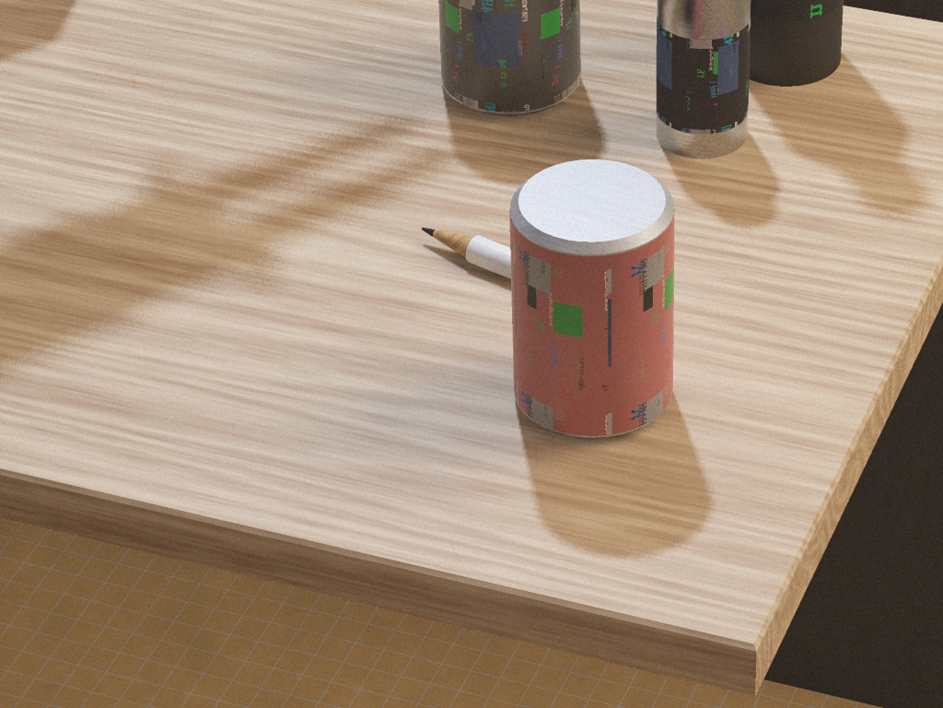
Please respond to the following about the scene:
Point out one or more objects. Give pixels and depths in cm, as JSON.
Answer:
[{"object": "can", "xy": [592, 298], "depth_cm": 152.1}]

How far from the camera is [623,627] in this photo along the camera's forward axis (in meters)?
1.477

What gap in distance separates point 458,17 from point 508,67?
3.7 cm

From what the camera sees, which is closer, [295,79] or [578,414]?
[578,414]

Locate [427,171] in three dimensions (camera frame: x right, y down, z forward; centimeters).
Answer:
(-2.2, -9.3, 175.6)

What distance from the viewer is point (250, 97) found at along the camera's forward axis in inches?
71.59

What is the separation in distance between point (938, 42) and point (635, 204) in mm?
373

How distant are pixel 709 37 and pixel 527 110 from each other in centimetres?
12.1

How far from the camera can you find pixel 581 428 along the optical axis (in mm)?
1565

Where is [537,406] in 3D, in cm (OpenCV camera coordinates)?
(3.0, 2.4, 157.1)

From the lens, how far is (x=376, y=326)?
164.9 cm

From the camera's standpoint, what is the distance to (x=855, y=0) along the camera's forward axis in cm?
227.0

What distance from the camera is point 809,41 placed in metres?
1.798

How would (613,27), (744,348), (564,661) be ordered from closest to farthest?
1. (744,348)
2. (613,27)
3. (564,661)

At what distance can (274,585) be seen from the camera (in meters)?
2.757

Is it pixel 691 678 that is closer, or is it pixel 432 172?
pixel 691 678

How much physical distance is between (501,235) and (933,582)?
915 mm

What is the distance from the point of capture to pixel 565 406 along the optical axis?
1.560 meters
